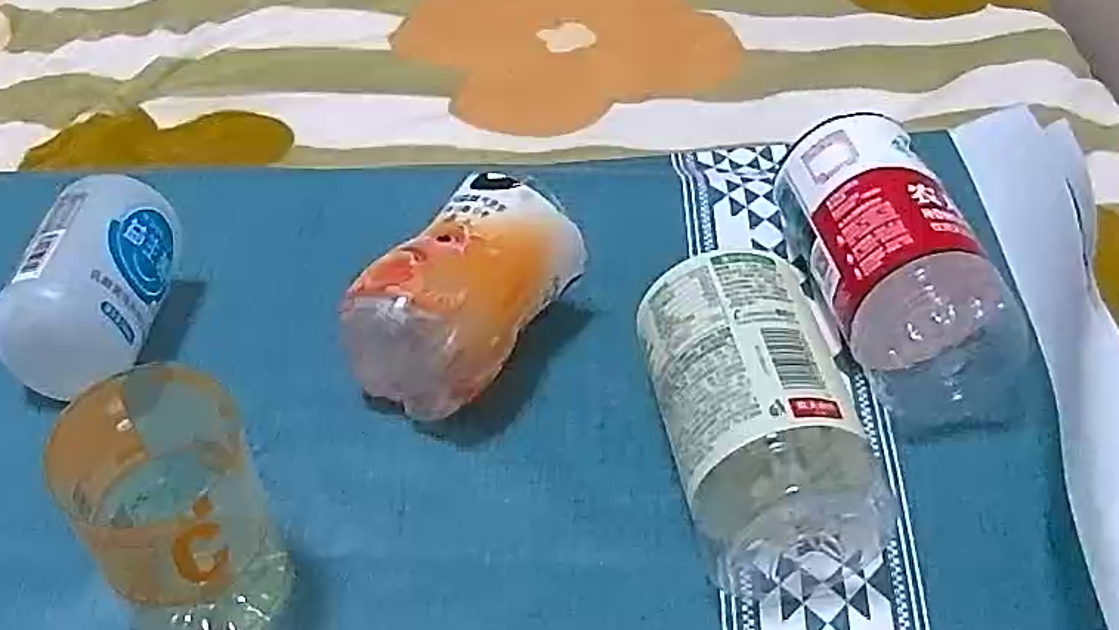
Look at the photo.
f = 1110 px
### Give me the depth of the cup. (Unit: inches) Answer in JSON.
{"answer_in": 11.3}

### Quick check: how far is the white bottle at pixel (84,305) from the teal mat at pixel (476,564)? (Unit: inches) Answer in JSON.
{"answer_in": 6.6}

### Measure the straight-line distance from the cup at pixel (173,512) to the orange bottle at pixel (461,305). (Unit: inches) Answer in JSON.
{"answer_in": 4.9}

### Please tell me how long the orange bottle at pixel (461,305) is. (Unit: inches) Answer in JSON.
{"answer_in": 3.8}

